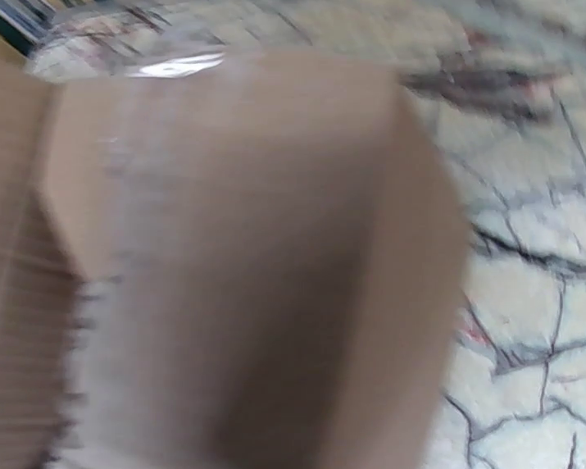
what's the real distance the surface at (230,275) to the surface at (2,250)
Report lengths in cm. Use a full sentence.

In the real scene, the surface at (230,275) and the surface at (2,250) are separated by 9.8 cm, point to point.

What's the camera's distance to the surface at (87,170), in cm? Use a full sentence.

From the viewpoint of this photo, the surface at (87,170) is 16.6 cm away.

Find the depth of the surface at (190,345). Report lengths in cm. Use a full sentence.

From the viewpoint of this photo, the surface at (190,345) is 12.2 cm away.

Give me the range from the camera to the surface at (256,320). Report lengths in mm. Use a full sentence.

The camera sees the surface at (256,320) at a depth of 120 mm.

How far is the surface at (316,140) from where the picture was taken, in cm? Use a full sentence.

From the viewpoint of this photo, the surface at (316,140) is 12.4 cm away.

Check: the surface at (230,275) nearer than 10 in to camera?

Yep.

